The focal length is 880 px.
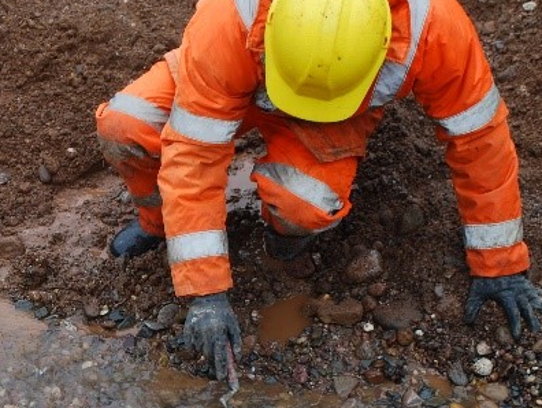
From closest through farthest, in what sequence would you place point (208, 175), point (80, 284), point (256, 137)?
point (208, 175), point (80, 284), point (256, 137)

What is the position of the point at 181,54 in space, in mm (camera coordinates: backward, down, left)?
(-3175, -540, 325)

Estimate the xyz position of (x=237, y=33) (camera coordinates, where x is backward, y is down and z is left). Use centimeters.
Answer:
(-293, -56, 11)

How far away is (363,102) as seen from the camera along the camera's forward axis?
303 cm

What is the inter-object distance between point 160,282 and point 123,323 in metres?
0.23

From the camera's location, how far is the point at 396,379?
3.33 m

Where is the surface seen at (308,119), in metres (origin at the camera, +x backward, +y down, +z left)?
(-2.97, -0.28, -0.12)

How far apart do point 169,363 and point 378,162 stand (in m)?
1.31

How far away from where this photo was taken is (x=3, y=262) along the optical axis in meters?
3.76

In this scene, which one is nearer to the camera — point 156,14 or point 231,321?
point 231,321

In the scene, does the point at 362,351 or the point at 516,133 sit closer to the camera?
the point at 362,351

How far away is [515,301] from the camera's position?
338 cm

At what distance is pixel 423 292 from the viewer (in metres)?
3.54

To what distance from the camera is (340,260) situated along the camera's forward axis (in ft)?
12.0

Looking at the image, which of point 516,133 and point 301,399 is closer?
point 301,399

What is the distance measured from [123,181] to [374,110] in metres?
1.19

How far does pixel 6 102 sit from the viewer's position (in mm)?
4215

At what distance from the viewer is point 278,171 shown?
10.9ft

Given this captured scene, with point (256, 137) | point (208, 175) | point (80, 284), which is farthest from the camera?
point (256, 137)

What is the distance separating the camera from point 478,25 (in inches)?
183

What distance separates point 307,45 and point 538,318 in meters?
1.46

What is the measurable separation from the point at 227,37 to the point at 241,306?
115cm

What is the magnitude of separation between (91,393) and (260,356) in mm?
673
